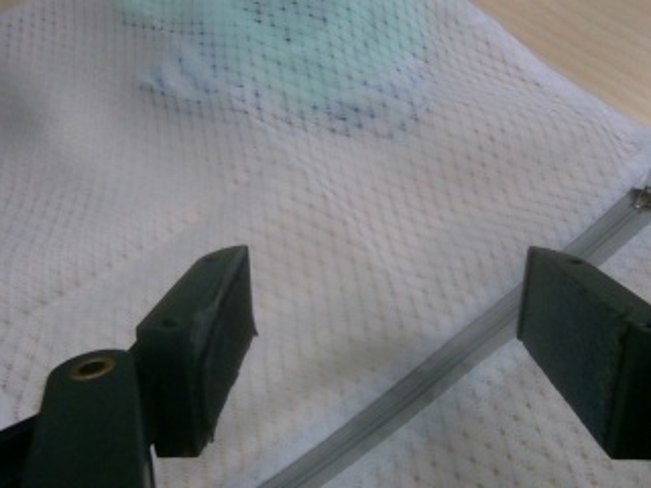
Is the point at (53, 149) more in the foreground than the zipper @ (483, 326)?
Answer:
Nope.
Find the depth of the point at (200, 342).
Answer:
Looks like 7.2 cm.
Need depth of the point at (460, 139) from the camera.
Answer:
It's roughly 20.2 cm from the lens.
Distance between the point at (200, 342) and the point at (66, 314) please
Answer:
They're about 13.5 cm apart.
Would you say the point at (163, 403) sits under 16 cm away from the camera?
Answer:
Yep.
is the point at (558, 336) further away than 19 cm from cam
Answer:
Nope.
